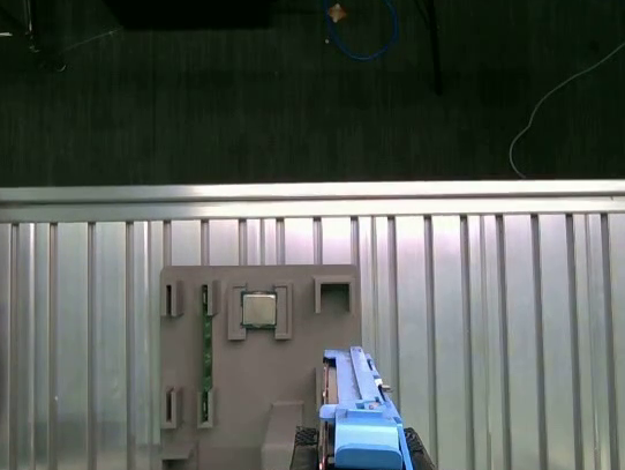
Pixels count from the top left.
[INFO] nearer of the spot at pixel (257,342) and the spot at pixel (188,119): the spot at pixel (257,342)
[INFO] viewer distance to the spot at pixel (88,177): 1.32 meters
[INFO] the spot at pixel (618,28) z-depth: 1.37 meters
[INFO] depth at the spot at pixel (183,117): 1.33 meters
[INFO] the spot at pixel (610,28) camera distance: 1.37 meters
